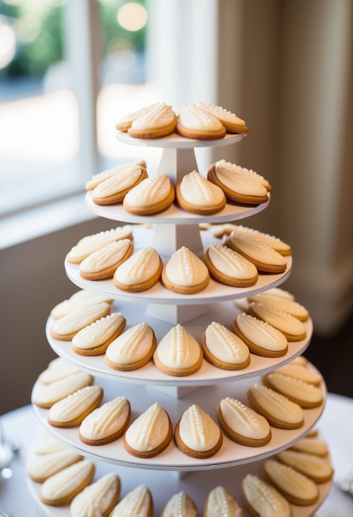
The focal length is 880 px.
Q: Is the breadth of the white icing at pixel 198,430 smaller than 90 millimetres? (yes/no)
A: Yes
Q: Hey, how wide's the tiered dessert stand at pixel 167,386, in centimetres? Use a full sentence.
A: The width across the tiered dessert stand at pixel 167,386 works out to 31.2 centimetres.
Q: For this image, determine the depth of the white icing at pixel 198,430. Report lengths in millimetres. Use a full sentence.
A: The estimated depth of the white icing at pixel 198,430 from the camera is 940 millimetres.
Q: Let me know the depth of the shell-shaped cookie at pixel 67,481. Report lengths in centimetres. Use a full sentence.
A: The depth of the shell-shaped cookie at pixel 67,481 is 102.3 centimetres.
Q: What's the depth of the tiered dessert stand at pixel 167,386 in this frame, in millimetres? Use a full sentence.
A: Measured from the camera, the tiered dessert stand at pixel 167,386 is 957 millimetres away.
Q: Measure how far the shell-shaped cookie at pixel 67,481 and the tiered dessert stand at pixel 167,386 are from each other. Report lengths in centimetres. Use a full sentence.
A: As the crow flies, the shell-shaped cookie at pixel 67,481 to the tiered dessert stand at pixel 167,386 is 18.0 centimetres.
